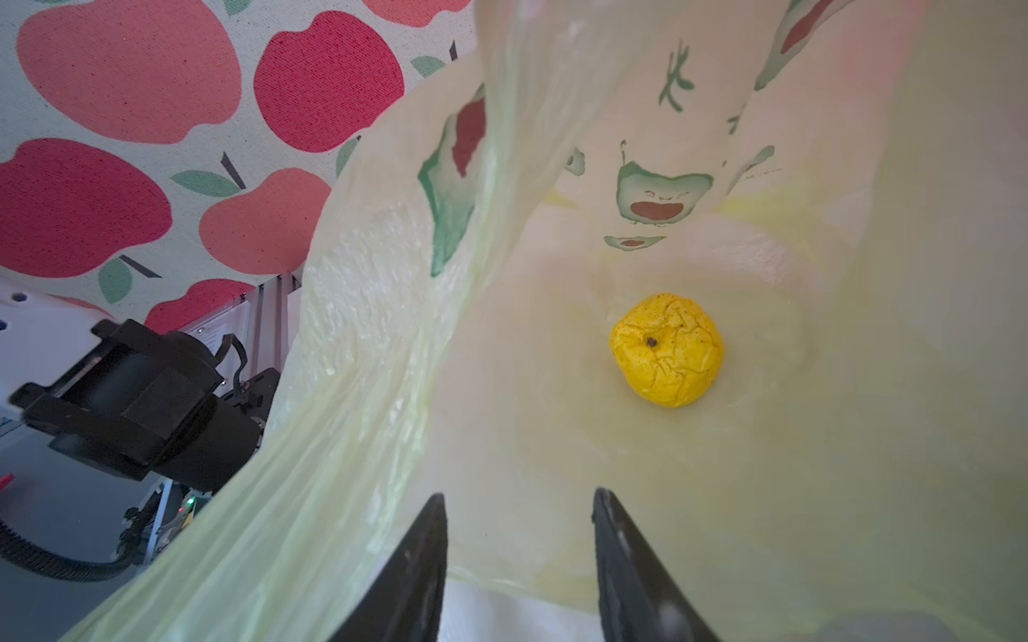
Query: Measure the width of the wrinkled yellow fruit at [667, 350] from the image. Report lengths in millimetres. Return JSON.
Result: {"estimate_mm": 67}
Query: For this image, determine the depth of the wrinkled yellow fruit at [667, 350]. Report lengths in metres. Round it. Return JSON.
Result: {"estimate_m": 0.23}
